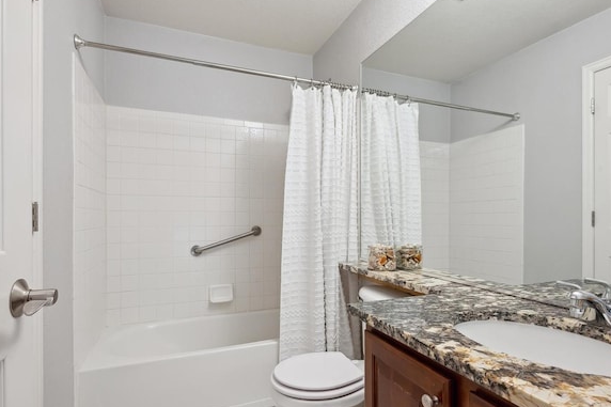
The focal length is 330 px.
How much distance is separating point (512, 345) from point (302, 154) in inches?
54.4

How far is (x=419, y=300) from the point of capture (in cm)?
104

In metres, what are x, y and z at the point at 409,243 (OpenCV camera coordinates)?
(0.52, 0.20, 1.62)

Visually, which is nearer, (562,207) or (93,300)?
(562,207)

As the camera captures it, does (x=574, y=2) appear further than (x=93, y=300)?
No

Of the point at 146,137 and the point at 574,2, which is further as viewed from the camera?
the point at 146,137

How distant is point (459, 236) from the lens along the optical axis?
1.30 m

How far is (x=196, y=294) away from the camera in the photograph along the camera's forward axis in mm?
2434

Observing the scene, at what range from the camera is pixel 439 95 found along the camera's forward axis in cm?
140

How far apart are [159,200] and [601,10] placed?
2.43m

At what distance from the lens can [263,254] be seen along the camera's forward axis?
263 cm

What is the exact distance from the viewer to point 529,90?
3.35ft

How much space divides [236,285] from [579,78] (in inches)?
91.1

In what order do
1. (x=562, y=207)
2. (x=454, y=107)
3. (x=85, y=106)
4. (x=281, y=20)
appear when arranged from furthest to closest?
(x=281, y=20), (x=85, y=106), (x=454, y=107), (x=562, y=207)

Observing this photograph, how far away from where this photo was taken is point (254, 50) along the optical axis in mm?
2662

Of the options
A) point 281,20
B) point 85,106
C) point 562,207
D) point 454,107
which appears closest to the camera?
point 562,207

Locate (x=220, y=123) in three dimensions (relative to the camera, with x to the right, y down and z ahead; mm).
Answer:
(-649, -614, 2551)

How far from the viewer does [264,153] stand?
266cm

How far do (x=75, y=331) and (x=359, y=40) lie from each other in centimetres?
222

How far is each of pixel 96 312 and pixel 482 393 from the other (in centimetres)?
209

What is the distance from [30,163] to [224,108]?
191 centimetres

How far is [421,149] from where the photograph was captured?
60.9 inches

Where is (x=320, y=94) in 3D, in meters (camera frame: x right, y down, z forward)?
(0.09, -0.65, 1.96)
